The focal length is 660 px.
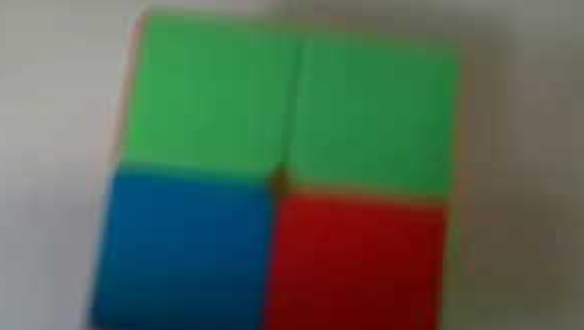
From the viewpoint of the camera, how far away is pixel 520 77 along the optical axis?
162 millimetres

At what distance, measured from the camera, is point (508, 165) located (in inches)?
6.18

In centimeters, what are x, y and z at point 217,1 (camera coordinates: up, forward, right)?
(4.0, 16.5, -1.8)

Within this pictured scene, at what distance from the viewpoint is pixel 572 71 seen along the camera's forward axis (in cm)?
16.2

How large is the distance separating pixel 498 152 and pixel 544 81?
0.072ft

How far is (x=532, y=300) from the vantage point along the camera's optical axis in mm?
149

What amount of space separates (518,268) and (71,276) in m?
0.102

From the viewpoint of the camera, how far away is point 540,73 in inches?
6.39

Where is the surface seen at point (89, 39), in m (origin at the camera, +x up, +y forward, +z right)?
(0.030, 0.162, -0.048)

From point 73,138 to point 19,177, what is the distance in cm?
1.5

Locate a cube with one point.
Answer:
(271, 187)

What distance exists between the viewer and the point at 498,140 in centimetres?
15.9

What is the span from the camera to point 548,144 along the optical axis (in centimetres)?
15.8

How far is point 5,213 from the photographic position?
0.152 meters

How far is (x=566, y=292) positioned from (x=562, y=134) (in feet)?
0.124
